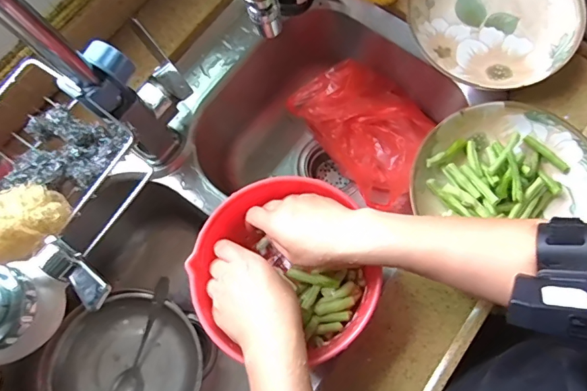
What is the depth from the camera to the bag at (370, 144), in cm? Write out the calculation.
Edges: (301, 87), (401, 209)
Actual span across the line of sight: about 22.8 cm
Span in pixels = sqrt((401 - 301)^2 + (209 - 87)^2) = 158 px
Focal length: about 450 px
Distance = focal length * actual span / span in pixels = 450 * 22.8 / 158 = 64.9 cm
